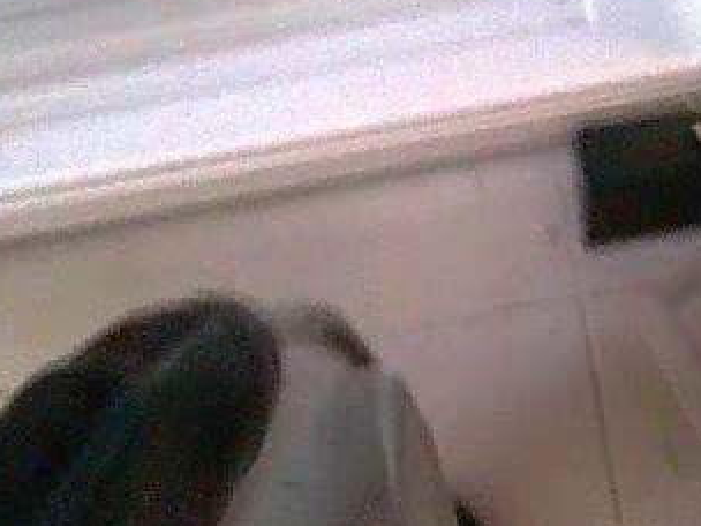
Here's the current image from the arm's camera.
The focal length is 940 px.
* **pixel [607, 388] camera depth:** 524 millimeters
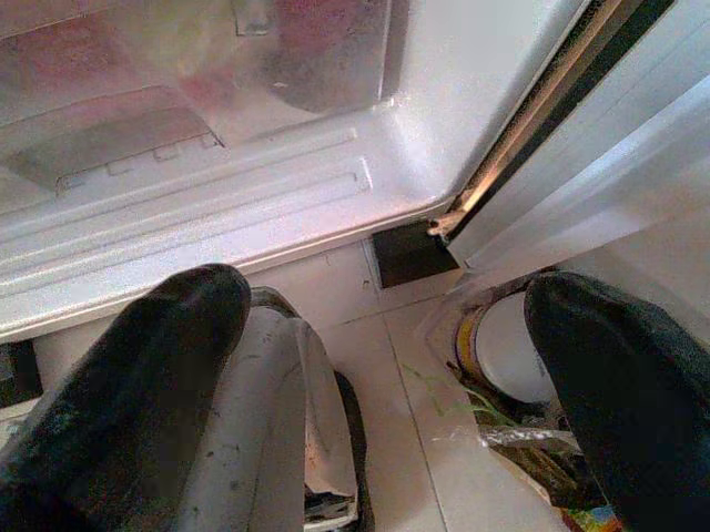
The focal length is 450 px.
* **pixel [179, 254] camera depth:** 437 millimeters
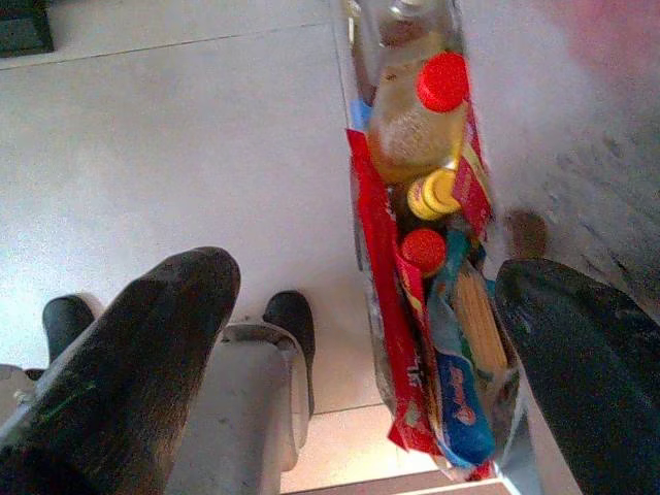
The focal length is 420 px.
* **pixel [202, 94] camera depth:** 639 millimeters
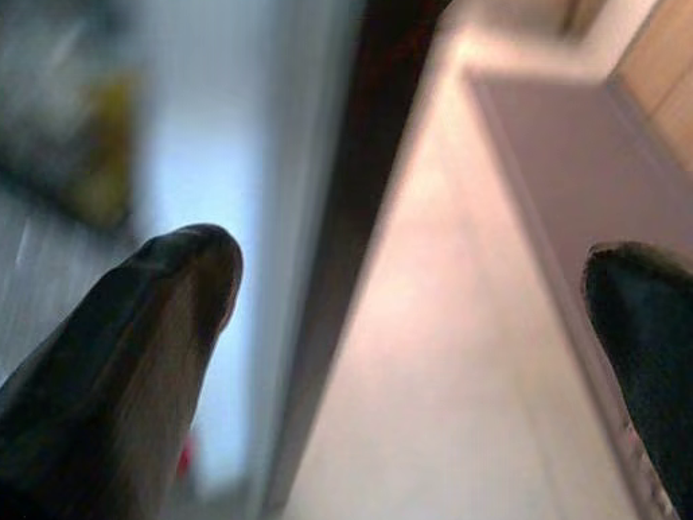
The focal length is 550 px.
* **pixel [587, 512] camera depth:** 836 millimeters
